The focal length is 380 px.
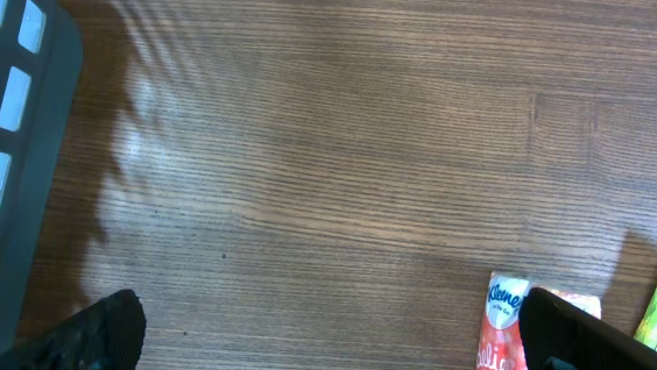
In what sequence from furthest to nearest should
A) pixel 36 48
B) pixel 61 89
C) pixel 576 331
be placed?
pixel 61 89 > pixel 36 48 > pixel 576 331

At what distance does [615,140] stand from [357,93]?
0.508ft

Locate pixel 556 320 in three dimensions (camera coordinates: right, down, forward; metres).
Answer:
(0.049, 0.029, 0.081)

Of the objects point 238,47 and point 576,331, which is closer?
point 576,331

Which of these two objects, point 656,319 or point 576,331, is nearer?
point 576,331

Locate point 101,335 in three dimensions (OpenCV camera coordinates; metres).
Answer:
(-0.047, 0.032, 0.080)

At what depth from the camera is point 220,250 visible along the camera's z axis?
8.24 inches

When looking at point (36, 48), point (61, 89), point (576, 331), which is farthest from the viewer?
point (61, 89)

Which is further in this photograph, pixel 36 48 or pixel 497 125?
pixel 497 125

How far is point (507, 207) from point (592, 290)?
0.212 feet

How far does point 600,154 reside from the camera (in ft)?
0.708

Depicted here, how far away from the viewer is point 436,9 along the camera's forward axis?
22.7cm

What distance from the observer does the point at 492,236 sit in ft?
0.690

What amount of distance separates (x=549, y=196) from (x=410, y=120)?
0.296ft

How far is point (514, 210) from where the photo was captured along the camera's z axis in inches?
8.35

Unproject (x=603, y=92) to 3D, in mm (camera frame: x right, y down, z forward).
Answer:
(165, -56, 220)

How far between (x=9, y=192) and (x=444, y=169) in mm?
219

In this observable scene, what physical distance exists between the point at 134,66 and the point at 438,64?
0.180 m

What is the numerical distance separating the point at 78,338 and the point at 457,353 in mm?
185

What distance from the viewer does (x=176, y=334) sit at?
0.204m

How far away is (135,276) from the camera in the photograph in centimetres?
20.8

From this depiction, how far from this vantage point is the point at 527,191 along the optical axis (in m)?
0.213

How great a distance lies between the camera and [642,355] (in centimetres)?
6.2
